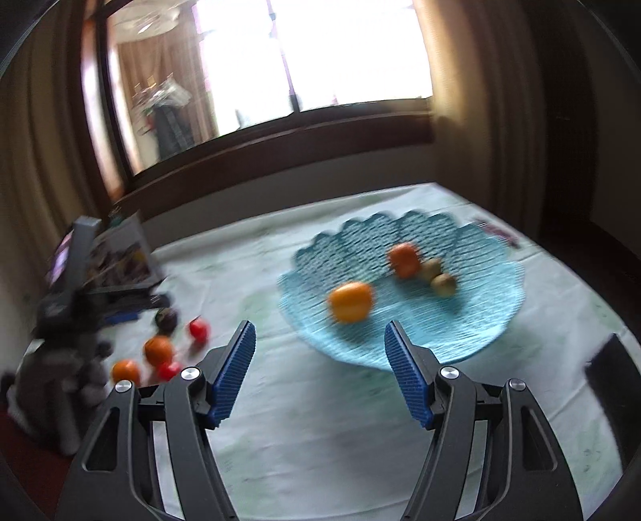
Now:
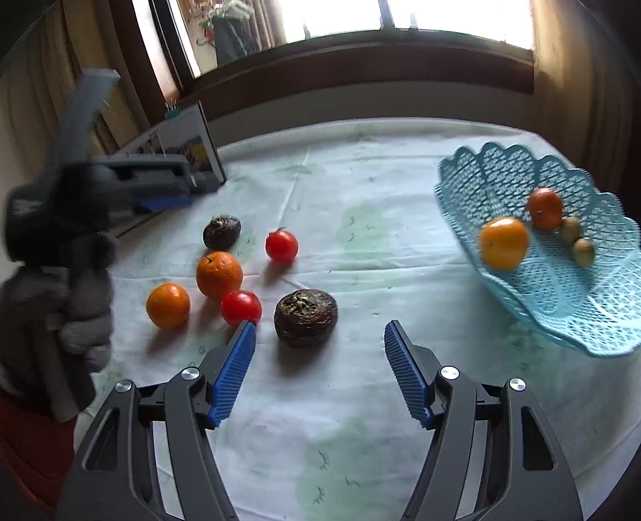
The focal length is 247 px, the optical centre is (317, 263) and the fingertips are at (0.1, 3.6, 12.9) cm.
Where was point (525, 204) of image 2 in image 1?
[390, 261]
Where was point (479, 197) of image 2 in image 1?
[340, 269]
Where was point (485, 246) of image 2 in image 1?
[331, 310]
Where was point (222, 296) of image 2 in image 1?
[162, 367]
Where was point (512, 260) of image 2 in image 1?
[356, 315]
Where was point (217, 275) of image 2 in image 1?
[158, 351]
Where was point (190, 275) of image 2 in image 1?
[139, 356]
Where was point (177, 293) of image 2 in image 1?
[132, 366]
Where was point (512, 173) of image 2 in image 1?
[374, 239]
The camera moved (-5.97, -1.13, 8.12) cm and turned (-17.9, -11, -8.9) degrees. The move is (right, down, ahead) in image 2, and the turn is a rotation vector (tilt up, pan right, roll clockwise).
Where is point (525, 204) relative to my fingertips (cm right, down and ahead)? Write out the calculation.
Same point in image 1: (390, 261)
Lens distortion: too large to triangulate
Estimated depth ≈ 17.3 cm
Right of the camera ≈ 20.5 cm
Down from the camera ≈ -5.8 cm
From the fingertips = (right, down, depth) − fingertips = (20.5, -5.8, 17.3) − (0.1, 3.6, 12.9) = (20.4, -9.4, 4.4) cm
Is that point where the fingertips would close? no
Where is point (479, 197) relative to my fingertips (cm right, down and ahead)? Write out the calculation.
Same point in image 1: (340, 269)
Lens distortion: too large to triangulate
Estimated depth ≈ 17.9 cm
Right of the camera ≈ 14.3 cm
Down from the camera ≈ -5.9 cm
From the fingertips = (right, down, depth) − fingertips = (14.3, -5.9, 17.9) − (0.1, 3.6, 12.9) = (14.2, -9.5, 5.0) cm
Is that point where the fingertips would close? no
